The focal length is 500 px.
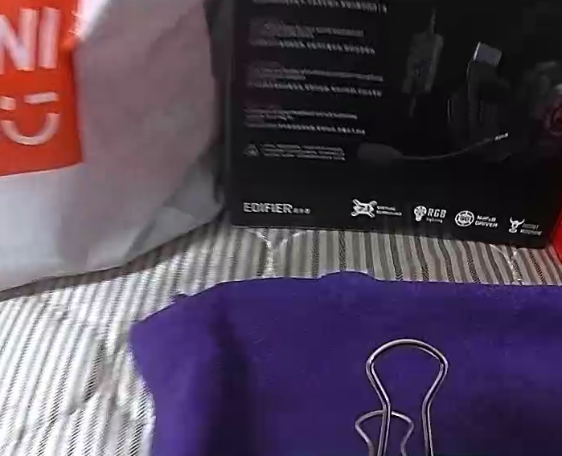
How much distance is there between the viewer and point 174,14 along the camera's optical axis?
207mm

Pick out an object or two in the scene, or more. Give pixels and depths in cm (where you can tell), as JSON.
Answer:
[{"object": "white Miniso bag", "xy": [6, 50]}, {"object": "black headset box", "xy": [430, 41], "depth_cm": 23.3}]

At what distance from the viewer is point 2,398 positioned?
8.55 inches

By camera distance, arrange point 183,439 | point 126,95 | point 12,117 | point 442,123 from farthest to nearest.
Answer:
1. point 442,123
2. point 126,95
3. point 12,117
4. point 183,439

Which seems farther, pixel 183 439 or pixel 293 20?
pixel 293 20

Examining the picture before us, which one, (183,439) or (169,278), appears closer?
(183,439)

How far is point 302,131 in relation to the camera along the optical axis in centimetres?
27.1

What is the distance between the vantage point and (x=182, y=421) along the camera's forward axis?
6.59 inches

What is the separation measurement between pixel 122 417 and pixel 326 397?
9.5 cm

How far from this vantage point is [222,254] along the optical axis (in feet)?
0.966

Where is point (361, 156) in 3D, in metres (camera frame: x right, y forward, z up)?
(0.044, 0.277, 0.042)

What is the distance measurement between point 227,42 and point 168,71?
0.123 ft

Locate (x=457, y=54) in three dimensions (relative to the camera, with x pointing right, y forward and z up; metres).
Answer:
(0.084, 0.235, 0.094)

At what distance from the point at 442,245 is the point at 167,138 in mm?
179

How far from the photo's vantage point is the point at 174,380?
7.27 inches

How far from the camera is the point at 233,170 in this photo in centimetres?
28.9

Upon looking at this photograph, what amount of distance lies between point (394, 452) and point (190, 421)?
0.085 metres

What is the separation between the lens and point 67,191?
0.222 m
